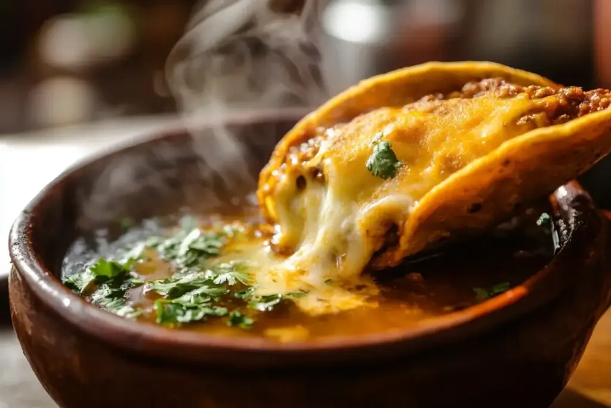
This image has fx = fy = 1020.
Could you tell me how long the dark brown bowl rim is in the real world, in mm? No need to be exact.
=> 155
